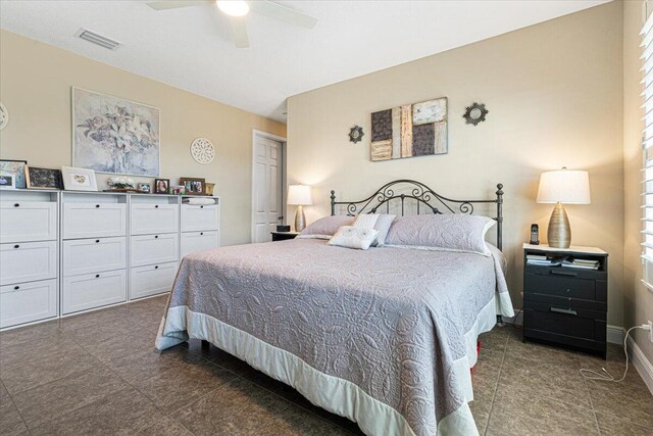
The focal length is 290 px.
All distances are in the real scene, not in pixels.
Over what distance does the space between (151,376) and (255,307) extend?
0.86m

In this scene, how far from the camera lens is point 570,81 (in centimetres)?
244

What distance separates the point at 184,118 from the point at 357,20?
267cm

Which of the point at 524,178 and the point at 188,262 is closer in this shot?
the point at 188,262

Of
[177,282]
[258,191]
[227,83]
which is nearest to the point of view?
[177,282]

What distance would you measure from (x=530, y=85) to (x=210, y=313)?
3203 mm

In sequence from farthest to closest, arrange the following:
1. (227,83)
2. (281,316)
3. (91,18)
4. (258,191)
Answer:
(258,191) → (227,83) → (91,18) → (281,316)

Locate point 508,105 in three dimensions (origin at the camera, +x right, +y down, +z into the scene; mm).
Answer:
(1674, -1032, 2695)

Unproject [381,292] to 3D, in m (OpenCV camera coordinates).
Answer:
(0.23, 0.31, 1.21)

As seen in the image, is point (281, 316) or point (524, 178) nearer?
point (281, 316)

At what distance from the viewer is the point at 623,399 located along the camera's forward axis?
5.15ft

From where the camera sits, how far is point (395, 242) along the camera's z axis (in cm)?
252

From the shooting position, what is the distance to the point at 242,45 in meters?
2.55

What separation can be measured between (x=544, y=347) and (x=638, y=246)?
93 centimetres

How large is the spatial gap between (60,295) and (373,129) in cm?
362

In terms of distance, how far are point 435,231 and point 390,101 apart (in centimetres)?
176

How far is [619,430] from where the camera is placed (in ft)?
4.42

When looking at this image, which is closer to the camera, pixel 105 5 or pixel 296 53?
pixel 105 5

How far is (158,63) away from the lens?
328 centimetres

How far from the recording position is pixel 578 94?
241cm

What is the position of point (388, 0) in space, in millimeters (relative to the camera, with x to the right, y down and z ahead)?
(480, -1688, 2277)

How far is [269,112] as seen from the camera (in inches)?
193

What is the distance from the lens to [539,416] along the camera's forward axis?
1.45 metres
